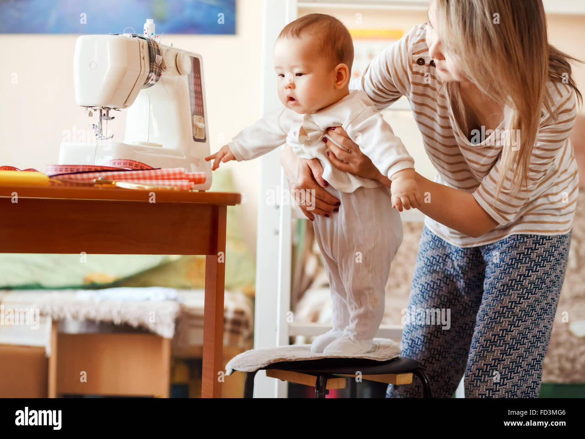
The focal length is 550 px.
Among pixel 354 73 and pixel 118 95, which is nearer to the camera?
pixel 118 95

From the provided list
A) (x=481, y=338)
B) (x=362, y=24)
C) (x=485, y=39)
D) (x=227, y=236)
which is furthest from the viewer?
(x=227, y=236)

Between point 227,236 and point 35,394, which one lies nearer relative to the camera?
point 35,394

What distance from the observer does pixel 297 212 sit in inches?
81.1

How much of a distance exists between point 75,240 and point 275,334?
4.35 feet

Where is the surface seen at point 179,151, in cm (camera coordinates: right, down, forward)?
(-25, -15, 123)

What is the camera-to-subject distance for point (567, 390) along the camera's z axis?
92.6 inches

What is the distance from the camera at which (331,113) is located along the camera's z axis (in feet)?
3.94

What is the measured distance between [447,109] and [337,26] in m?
0.29

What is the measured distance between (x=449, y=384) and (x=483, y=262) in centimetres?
33

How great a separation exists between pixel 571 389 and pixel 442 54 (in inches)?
74.0

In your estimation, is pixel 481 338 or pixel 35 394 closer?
pixel 481 338

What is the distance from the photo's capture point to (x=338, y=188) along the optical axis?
4.04 feet

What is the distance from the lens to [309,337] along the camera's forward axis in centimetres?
254

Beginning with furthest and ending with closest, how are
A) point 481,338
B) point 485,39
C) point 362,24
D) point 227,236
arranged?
1. point 227,236
2. point 362,24
3. point 481,338
4. point 485,39

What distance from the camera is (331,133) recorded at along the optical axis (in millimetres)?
1207

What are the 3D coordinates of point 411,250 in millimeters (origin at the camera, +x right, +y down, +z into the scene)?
(546, 140, 2541)

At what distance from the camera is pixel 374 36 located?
2142 millimetres

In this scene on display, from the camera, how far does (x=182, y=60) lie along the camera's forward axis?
1289mm

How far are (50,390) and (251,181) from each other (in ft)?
4.51

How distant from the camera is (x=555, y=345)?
7.66ft

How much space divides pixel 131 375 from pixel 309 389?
75 cm

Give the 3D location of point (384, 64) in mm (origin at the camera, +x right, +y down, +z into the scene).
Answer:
(214, -359, 1286)
